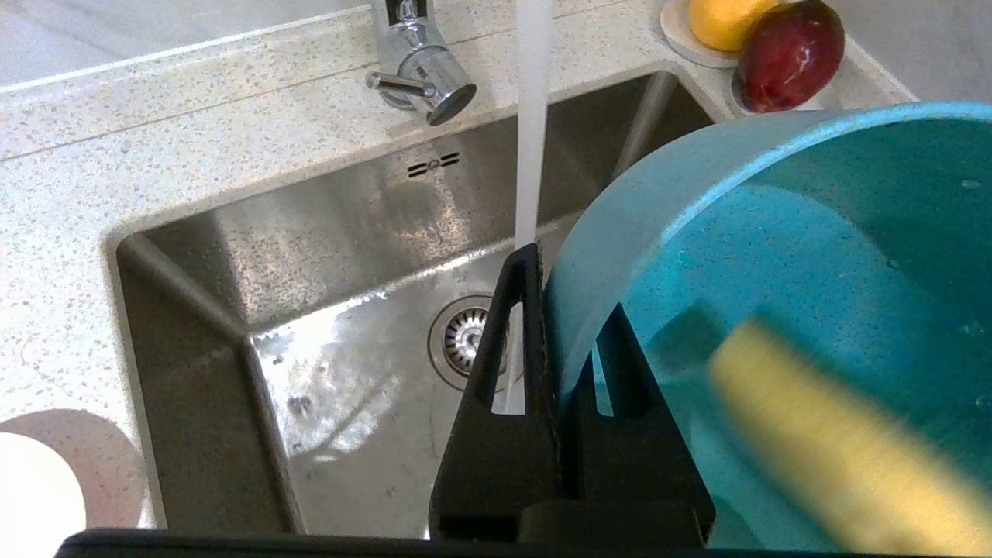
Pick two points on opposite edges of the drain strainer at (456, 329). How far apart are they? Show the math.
True size ≈ 9.7 cm
Edges: (442, 378), (467, 296)
Size in pixels = √((467 - 442)² + (378 - 296)²) = 86 px
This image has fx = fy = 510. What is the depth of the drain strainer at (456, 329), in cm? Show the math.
Distance = focal length × true size / size in pixels = 510 × 9.7 / 86 = 57.5 cm
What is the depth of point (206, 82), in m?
0.446
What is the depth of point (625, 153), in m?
0.560
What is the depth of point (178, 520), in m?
0.307
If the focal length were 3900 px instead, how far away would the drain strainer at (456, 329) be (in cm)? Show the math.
Distance = focal length × true size / size in pixels = 3900 × 9.7 / 86 = 439.9 cm
